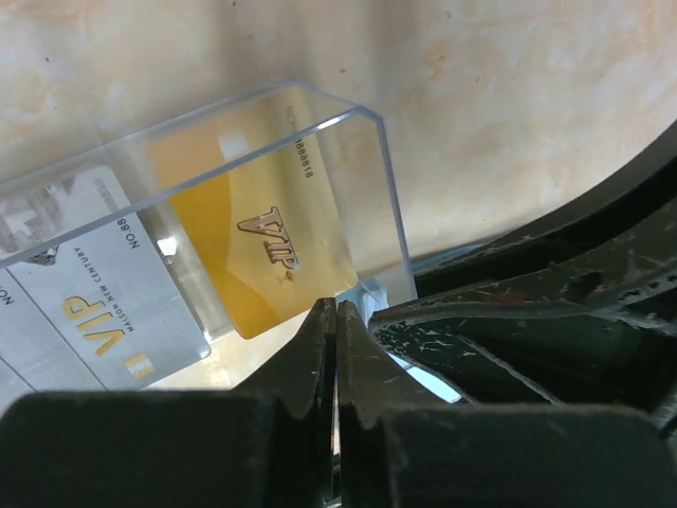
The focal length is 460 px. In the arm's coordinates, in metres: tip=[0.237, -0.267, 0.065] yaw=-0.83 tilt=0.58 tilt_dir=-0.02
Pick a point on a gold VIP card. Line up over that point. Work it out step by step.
Gold VIP card: pixel (259, 216)
Going straight down, the gripper lands at: (295, 265)
Offset right in the image ≈ -0.014 m
Offset up in the image ≈ 0.023 m
Image right, in the arm's axes = (cos(yaw), sin(yaw)) = (cos(-0.83), sin(-0.83)) = (0.675, -0.738)
Image up, in the arm's axes = (-sin(yaw), cos(yaw)) = (0.738, 0.675)
Move = offset right × image right + offset up × image up = -0.014 × (0.675, -0.738) + 0.023 × (0.738, 0.675) = (0.008, 0.026) m
Target = tip + move = (0.237, -0.267) + (0.008, 0.026) = (0.245, -0.241) m
Distance to move = √(0.008² + 0.026²) = 0.027 m
Lined up already (within 0.02 m)? 0.027 ≥ 0.02, so no
